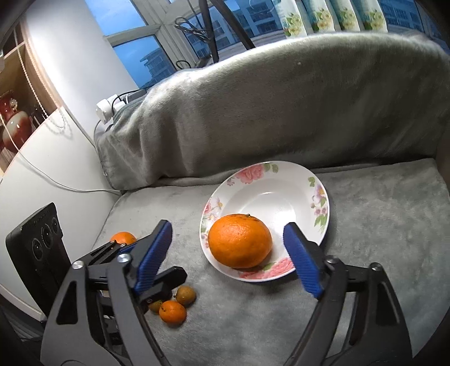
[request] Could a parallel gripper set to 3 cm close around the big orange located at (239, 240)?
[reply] No
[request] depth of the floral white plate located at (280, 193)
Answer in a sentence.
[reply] The camera sees the floral white plate located at (280, 193) at a depth of 24.4 cm.
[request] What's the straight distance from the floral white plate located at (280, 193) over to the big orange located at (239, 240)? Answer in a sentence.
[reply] The floral white plate located at (280, 193) and the big orange located at (239, 240) sit about 11.1 cm from each other.
